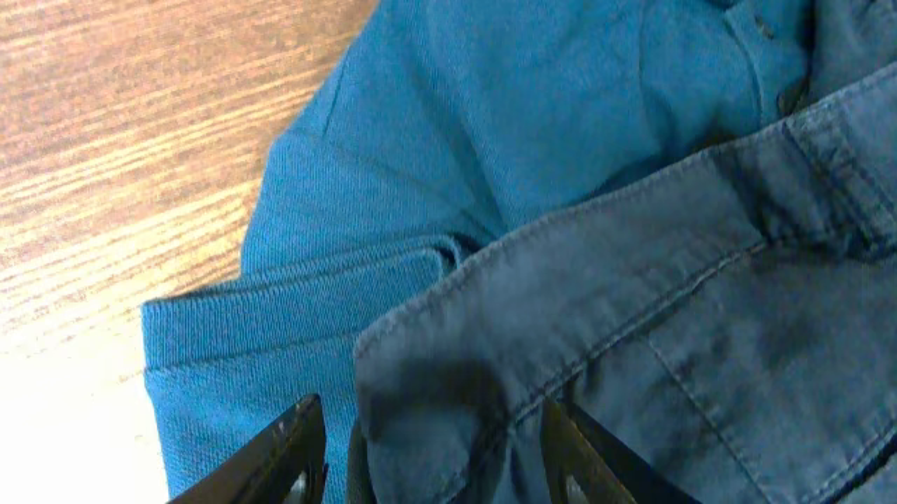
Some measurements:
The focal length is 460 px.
Input: What forward distance along the gripper's axis separates the fingertips from the royal blue garment at x=496, y=109? Roughly is fine.
Output: 81 mm.
Input: is the gripper right of the royal blue garment at x=496, y=109
(yes/no)
Output: No.
